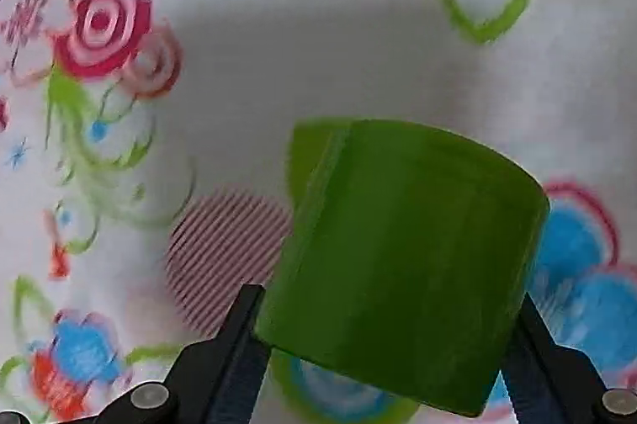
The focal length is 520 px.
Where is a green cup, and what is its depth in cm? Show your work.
Location: (405, 262)
Edge pixels: (359, 381), (433, 128)
Size in the image = sqrt((433 - 359)**2 + (381 - 128)**2) = 264 px
Physical size ~ 4.6 cm
Depth = focal length * physical size / size in the image = 520 * 4.6 / 264 = 9.1 cm
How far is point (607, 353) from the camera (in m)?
0.153
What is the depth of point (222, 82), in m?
0.183
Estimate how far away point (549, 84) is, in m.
0.163
